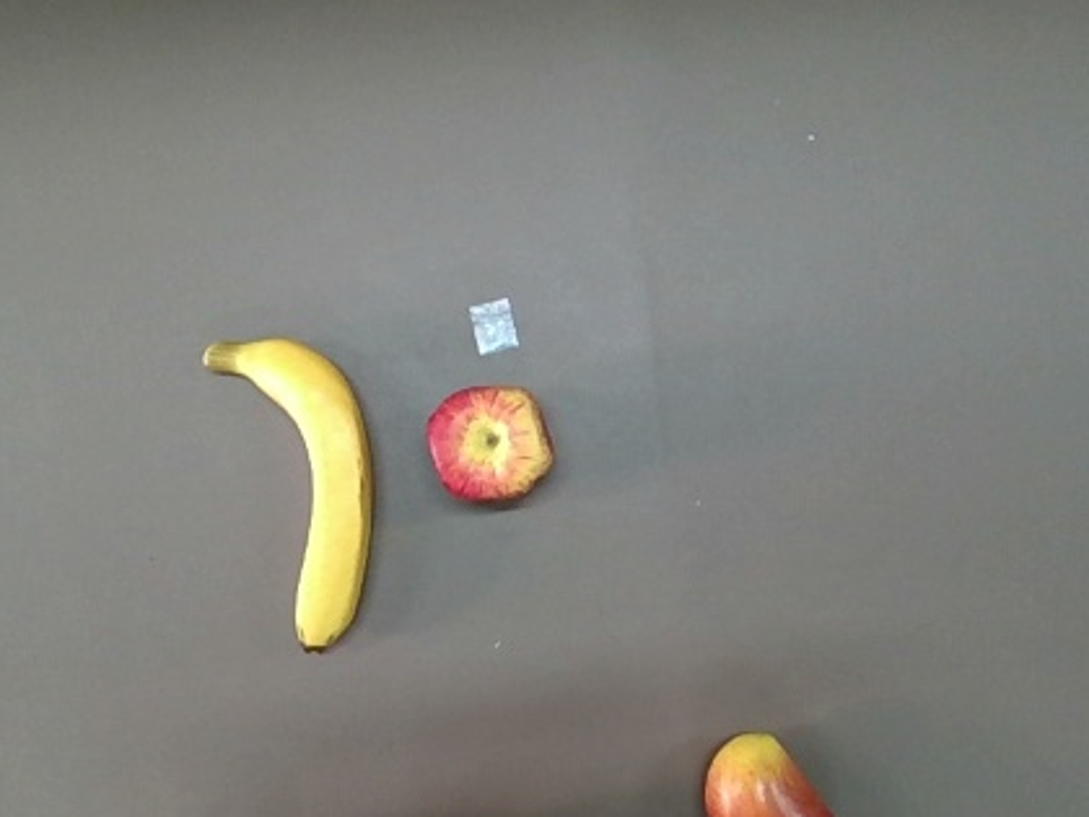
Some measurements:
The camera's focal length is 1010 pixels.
### Let me check the distance from the small white scrap at 491,317 to the banana at 296,374. In centimetres, please.
11.9 cm

### Any idea how wide the apple at 486,431 is? In centimetres, please.
6.7 cm

### How much distance separates the camera from the apple at 486,431? In centimetres, please.
54.1 cm

